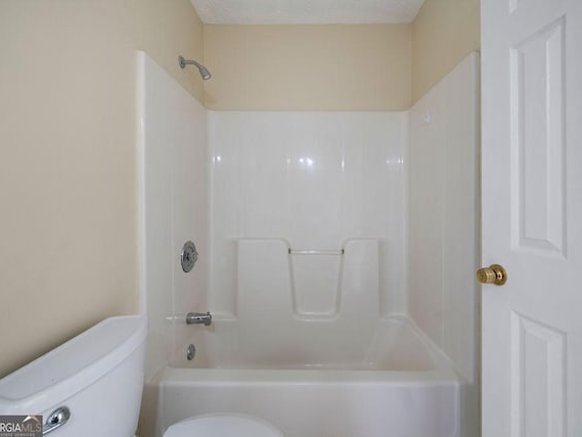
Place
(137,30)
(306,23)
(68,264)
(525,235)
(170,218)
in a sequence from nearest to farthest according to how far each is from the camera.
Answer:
1. (525,235)
2. (68,264)
3. (137,30)
4. (170,218)
5. (306,23)

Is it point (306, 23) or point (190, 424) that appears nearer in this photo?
point (190, 424)

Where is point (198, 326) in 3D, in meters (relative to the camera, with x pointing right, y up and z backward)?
(-0.52, -0.62, -1.65)

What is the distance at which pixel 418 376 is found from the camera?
107 cm

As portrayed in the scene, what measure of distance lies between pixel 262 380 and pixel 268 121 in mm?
1458

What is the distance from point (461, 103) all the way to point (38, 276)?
1450mm

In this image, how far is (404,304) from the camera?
1.78m

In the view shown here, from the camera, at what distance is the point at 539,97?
584mm

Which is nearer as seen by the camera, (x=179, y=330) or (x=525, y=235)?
(x=525, y=235)

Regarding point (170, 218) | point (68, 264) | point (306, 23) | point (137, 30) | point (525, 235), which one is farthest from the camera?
point (306, 23)

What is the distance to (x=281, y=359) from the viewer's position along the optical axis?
1.78m

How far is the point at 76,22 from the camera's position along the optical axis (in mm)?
782

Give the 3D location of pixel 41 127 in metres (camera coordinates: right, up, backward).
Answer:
(-0.56, 0.21, -0.67)

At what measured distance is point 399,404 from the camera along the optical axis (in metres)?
1.02

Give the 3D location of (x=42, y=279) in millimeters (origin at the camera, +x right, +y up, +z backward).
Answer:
(-564, -140, -679)

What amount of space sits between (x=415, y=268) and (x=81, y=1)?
5.86ft

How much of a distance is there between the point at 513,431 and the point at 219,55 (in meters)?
2.19

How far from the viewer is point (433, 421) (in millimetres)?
1024

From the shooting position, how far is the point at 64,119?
74cm

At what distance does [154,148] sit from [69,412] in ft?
2.98

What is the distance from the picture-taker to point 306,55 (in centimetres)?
181

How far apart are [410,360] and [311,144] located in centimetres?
136

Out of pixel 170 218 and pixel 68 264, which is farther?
pixel 170 218
